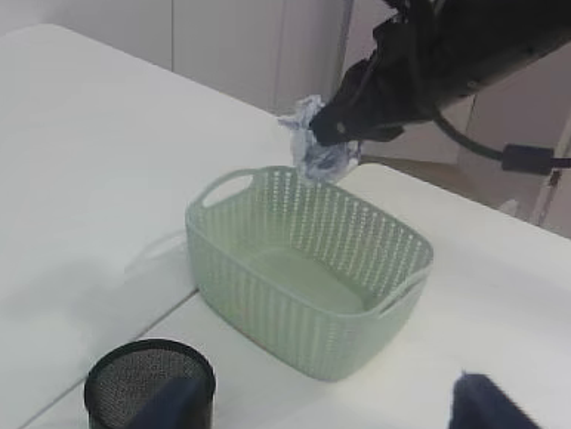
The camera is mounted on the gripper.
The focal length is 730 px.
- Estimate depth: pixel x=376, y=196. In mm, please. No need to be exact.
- around 874 millimeters
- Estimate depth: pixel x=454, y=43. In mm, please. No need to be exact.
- around 444 millimeters
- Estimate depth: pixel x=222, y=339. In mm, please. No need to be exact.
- around 654 millimeters
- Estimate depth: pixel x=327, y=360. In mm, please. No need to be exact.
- around 602 millimeters
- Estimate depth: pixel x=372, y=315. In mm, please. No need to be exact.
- around 573 millimeters
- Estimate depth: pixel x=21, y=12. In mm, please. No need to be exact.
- around 1136 millimeters
